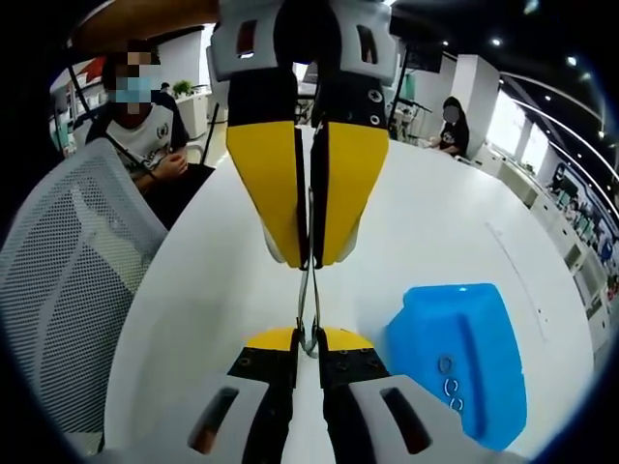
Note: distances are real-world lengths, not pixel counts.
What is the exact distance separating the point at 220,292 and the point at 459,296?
0.723ft

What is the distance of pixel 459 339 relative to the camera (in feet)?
0.490

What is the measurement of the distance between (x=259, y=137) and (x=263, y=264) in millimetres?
164

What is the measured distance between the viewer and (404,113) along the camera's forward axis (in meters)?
1.798

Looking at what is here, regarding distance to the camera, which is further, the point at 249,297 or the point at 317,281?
the point at 317,281

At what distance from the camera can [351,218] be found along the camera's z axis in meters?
0.064

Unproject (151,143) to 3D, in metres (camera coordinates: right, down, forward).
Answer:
(-0.489, -0.281, 0.430)

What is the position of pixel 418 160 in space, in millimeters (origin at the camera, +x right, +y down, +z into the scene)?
(314, -221, 519)

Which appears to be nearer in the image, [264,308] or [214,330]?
[214,330]

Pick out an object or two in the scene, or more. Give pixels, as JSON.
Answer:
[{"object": "white mesh chair", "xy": [68, 251]}, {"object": "tweezers", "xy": [308, 290]}, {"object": "person", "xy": [145, 125]}]

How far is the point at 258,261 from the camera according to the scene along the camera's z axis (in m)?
0.204

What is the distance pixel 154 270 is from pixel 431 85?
4.797 meters

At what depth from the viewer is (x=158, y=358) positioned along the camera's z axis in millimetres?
111

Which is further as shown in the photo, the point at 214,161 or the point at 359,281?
the point at 214,161

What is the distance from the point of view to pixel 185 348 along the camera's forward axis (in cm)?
12.6

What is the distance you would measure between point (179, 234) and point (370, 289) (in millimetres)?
231

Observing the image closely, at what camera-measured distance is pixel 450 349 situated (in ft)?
0.468

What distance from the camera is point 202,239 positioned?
216 mm
